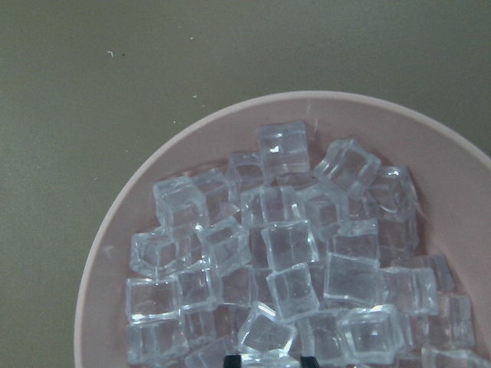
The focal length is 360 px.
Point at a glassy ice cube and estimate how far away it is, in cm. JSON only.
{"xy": [348, 166], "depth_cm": 17.5}
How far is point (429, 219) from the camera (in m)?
0.180
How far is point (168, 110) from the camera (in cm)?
27.4
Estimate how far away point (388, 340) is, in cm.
16.4
